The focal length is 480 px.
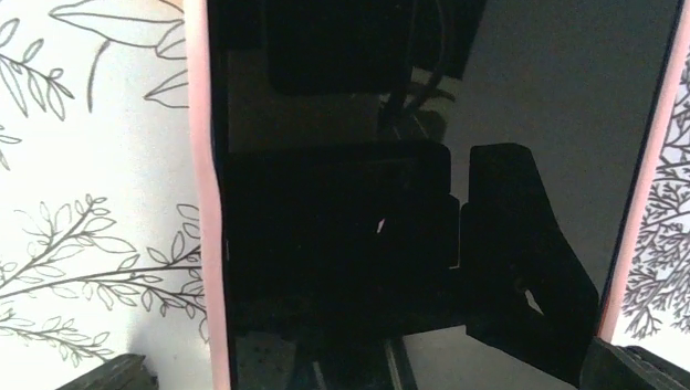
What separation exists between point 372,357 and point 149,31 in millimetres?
72

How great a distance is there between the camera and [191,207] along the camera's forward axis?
0.285ft

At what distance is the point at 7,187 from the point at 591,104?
10.2 cm

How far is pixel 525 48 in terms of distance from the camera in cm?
7.9

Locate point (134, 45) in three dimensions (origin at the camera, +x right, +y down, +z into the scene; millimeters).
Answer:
(-33, -23, 77)

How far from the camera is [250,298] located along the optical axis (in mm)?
90

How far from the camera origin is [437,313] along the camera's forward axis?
94 mm

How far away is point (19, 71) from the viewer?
0.254 ft

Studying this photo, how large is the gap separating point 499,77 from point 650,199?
1.72 inches

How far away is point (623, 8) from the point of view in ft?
0.256

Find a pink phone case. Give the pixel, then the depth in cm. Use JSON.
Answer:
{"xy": [211, 219], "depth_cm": 8.5}

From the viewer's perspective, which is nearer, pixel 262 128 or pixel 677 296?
pixel 262 128

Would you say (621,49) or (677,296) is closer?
(621,49)

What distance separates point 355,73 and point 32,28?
0.050 m

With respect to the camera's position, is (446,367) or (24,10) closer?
(24,10)

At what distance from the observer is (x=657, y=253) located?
9.8 centimetres

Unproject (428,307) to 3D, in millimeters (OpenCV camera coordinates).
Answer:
(17, 23, 94)

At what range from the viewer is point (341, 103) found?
0.080 meters
